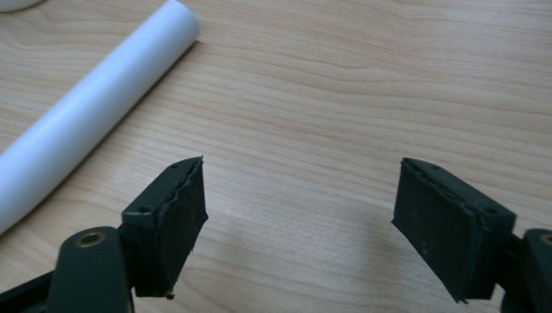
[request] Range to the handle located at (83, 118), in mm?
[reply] It's 135 mm away.
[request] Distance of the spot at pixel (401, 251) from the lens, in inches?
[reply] The spot at pixel (401, 251) sits about 4.4 in away.
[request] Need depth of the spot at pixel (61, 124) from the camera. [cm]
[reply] 13.1 cm.
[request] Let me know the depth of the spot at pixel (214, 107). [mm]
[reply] 153 mm, roughly.
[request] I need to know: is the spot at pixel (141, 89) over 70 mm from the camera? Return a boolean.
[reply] True
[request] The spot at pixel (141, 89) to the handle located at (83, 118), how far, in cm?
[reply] 3.1 cm
